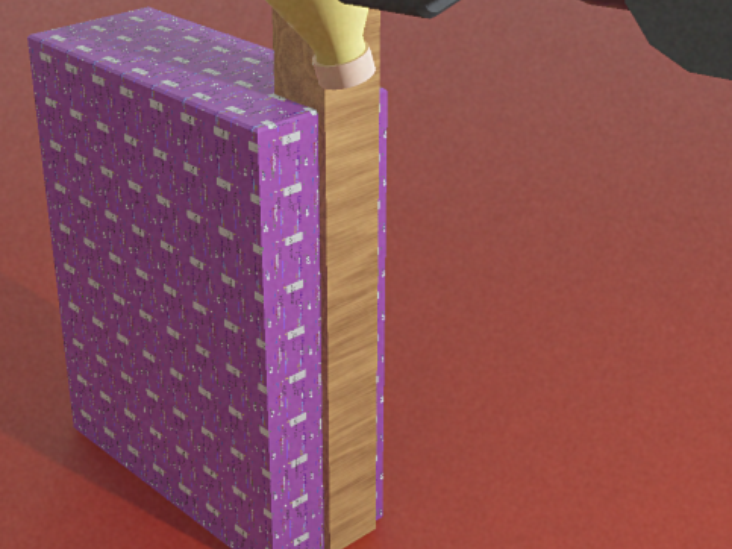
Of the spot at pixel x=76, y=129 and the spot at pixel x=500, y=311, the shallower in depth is the spot at pixel x=76, y=129.
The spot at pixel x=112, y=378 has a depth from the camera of 2.14 m.
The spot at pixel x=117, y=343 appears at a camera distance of 2.08 m.
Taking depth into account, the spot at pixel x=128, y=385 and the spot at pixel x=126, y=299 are 0.17 m apart.
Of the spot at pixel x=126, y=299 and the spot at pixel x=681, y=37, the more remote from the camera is the spot at pixel x=126, y=299.
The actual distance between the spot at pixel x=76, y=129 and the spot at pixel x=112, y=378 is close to 0.43 m.
